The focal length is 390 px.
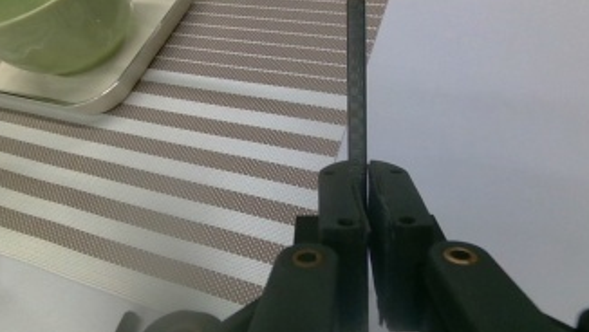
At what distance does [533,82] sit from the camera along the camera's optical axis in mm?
221

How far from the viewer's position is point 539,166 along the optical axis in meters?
0.19

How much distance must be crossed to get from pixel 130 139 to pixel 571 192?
259 millimetres

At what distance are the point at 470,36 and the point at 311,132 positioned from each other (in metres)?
0.12

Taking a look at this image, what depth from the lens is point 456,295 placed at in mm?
59

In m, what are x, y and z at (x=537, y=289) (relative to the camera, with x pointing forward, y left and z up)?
(0.165, -0.108, -0.055)

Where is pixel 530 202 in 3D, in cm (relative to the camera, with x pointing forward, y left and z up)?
(18.5, -11.7, -1.8)

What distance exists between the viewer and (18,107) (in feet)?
1.01

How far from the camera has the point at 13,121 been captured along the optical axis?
30.0 centimetres

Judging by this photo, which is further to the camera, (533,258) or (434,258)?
(533,258)

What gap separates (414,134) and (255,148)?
0.09m

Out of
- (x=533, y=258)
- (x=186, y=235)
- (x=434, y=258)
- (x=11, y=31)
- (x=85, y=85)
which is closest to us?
(x=434, y=258)

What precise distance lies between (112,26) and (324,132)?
171mm

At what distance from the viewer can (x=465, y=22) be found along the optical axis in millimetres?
257

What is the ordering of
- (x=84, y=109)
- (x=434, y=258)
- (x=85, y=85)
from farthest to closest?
(x=85, y=85), (x=84, y=109), (x=434, y=258)

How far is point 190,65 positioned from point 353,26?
0.18 meters

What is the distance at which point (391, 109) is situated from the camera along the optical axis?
0.23 meters

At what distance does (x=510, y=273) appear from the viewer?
17.1 cm

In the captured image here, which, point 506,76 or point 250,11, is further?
point 250,11

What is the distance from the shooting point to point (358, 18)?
146 mm

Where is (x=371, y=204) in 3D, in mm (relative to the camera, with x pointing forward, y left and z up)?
(93, -18, -9)

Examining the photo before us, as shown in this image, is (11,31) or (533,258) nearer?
(533,258)

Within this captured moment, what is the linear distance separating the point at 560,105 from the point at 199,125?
216 mm
